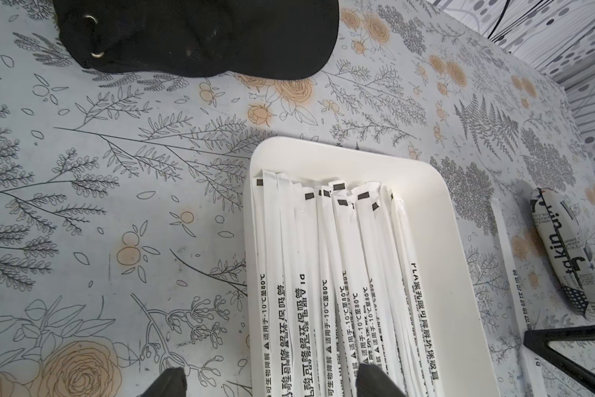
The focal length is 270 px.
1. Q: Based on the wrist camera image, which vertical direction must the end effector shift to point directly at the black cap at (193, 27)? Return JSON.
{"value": "up"}
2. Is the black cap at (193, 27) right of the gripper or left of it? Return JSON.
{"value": "left"}
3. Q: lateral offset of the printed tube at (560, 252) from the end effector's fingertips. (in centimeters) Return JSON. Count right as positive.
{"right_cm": 35.6}
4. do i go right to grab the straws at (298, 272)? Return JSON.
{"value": true}
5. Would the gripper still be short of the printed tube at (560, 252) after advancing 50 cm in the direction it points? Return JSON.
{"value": false}
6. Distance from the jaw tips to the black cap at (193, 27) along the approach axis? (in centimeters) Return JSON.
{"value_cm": 16.4}
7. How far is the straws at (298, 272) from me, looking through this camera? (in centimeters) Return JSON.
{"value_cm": 19.6}
